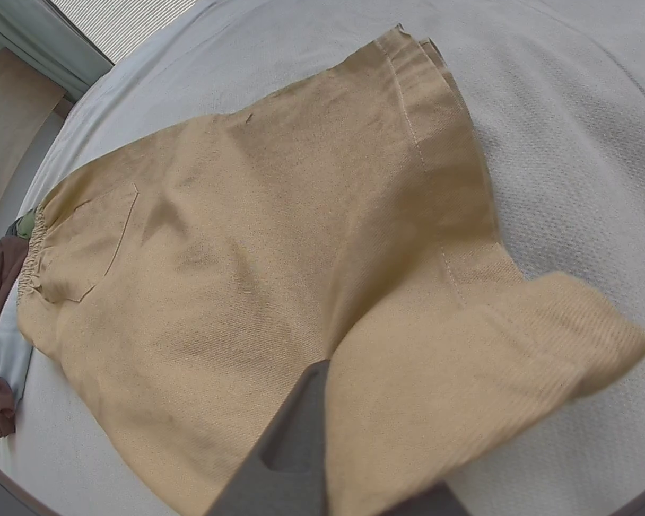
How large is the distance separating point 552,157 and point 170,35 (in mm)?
882

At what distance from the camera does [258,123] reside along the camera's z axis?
0.178 metres

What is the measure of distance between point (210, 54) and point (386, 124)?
35.8cm

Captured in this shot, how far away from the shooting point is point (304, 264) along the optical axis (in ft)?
0.403

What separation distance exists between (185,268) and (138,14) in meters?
1.328

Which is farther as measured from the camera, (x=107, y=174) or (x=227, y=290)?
(x=107, y=174)

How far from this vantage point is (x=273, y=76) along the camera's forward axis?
21.5 cm

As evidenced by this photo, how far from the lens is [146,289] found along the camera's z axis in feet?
0.501

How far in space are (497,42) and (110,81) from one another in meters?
1.098

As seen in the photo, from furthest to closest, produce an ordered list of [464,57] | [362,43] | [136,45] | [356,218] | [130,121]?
1. [136,45]
2. [130,121]
3. [362,43]
4. [464,57]
5. [356,218]

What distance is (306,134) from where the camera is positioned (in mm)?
153

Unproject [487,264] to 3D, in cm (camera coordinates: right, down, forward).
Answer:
(5.8, 0.3, 8.9)

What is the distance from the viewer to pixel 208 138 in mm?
192

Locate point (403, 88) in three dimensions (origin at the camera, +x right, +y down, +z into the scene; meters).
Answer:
(0.039, -0.080, 0.112)

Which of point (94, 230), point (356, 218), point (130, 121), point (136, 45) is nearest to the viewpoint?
point (356, 218)

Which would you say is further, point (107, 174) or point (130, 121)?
point (130, 121)

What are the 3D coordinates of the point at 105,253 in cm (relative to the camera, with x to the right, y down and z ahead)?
(-17.9, 0.1, 19.3)

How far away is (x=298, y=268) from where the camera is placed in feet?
0.405

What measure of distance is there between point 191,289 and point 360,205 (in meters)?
0.097

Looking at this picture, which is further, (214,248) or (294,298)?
(214,248)

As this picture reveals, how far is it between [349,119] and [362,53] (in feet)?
0.175

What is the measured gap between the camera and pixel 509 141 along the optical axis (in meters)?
0.107

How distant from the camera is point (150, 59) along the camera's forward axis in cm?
46.8
